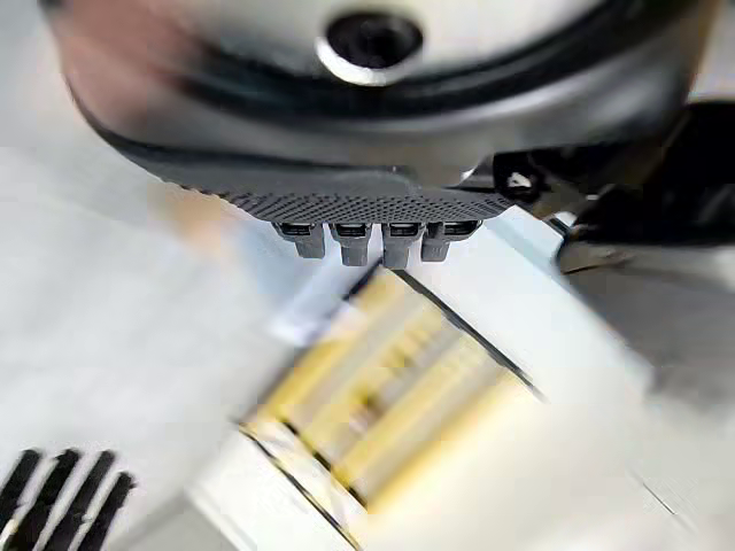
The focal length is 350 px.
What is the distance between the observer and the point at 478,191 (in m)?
0.076

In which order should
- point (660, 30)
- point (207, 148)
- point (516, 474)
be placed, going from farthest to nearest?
1. point (516, 474)
2. point (207, 148)
3. point (660, 30)

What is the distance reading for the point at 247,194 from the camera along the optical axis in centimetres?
7.7

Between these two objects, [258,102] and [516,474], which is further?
[516,474]

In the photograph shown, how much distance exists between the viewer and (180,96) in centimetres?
5.6

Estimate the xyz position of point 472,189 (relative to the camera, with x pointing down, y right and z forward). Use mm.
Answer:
(-23, 20, 79)

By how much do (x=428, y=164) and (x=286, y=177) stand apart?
0.028 metres

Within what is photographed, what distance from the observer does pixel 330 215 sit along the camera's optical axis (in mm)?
101

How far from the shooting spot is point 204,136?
0.201 feet

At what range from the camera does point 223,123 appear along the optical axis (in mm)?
60

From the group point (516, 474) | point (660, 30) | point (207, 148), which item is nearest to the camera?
point (660, 30)

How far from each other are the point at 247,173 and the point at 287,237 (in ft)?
0.229

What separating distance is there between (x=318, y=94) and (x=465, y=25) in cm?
2.5

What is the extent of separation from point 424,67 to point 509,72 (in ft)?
0.044

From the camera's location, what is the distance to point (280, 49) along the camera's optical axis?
49 mm

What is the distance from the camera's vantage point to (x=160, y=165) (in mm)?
65

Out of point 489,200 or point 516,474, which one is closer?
point 489,200

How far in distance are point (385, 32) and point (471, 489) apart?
2.602 m

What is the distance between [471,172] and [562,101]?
0.020 meters

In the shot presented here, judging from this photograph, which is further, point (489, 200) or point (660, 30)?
point (489, 200)

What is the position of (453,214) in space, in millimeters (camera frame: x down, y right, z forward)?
(-20, 19, 94)

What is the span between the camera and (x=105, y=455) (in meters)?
0.358

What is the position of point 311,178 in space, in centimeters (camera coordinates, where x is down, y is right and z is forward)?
(-2.2, -1.4, 6.8)
